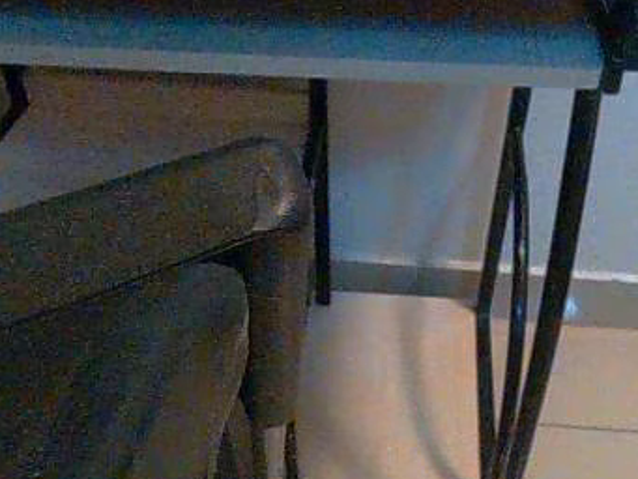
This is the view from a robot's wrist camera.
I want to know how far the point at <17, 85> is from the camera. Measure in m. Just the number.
0.885

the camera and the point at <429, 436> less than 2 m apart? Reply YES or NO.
YES

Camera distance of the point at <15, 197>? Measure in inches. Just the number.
29.5

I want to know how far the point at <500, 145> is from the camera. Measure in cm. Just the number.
88.5

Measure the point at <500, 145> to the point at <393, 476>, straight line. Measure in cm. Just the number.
40.5

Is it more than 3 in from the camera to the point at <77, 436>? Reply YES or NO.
NO

